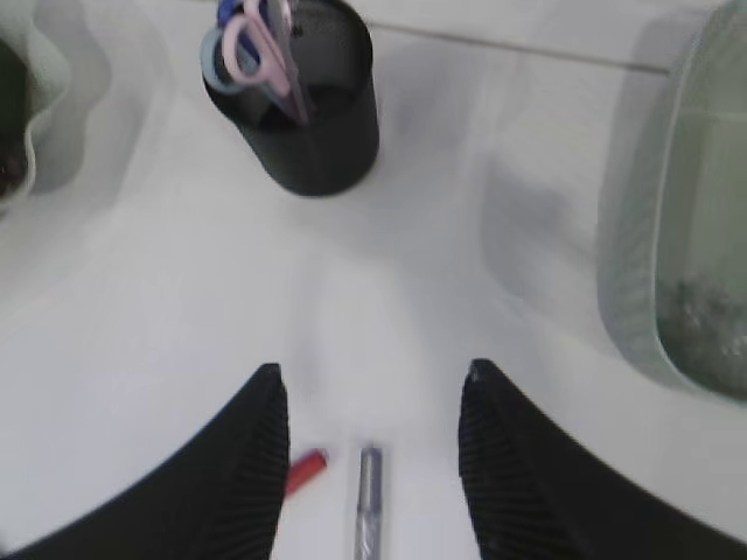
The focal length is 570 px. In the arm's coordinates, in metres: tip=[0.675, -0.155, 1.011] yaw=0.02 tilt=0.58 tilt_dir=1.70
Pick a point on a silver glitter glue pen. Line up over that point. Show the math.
Silver glitter glue pen: pixel (371, 460)
Going straight down, the gripper lands at: (390, 354)
Offset right in the picture ≈ -0.011 m
Offset up in the picture ≈ -0.057 m
Picture right, in the arm's axes = (cos(yaw), sin(yaw)) = (cos(0.02), sin(0.02)) = (1.000, 0.020)
Picture up, in the arm's axes = (-sin(yaw), cos(yaw)) = (-0.020, 1.000)
Move = offset right × picture right + offset up × picture up = -0.011 × (1.000, 0.020) + (-0.057) × (-0.020, 1.000) = (-0.010, -0.057) m
New position = tip + move = (0.675, -0.155) + (-0.010, -0.057) = (0.665, -0.212) m
Distance to move = √((-0.010)² + (-0.057)²) = 0.058 m
Already lined up (within 0.02 m)? 0.058 ≥ 0.02, so no
